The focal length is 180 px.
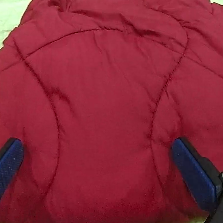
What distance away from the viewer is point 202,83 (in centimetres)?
12.4

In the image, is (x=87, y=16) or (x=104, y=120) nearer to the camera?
(x=104, y=120)

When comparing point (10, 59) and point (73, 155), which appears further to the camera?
point (10, 59)

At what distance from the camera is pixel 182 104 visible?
0.117m

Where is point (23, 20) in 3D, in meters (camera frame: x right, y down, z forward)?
(-0.103, -0.105, 0.169)

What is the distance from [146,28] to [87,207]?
154 millimetres

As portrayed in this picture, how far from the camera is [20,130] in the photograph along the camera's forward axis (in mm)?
109

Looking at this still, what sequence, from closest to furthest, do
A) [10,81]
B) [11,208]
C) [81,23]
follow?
1. [11,208]
2. [10,81]
3. [81,23]

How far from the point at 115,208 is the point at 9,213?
74mm

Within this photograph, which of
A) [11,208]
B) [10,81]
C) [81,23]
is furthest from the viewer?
[81,23]

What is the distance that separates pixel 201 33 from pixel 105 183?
0.555 feet

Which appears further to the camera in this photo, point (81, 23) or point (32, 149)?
point (81, 23)

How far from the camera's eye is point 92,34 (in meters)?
0.145

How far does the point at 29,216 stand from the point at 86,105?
88 mm

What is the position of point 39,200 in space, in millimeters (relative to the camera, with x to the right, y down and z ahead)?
(-44, 58, 96)

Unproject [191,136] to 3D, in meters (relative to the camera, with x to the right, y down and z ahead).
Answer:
(0.054, 0.018, 0.111)

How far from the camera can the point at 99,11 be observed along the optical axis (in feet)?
0.564

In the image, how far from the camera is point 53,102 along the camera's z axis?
11.6cm

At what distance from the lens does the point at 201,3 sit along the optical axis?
0.643 ft

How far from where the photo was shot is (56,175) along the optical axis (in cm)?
10.1

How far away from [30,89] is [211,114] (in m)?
0.135

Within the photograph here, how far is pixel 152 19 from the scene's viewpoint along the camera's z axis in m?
0.167

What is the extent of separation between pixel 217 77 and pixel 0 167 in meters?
0.165
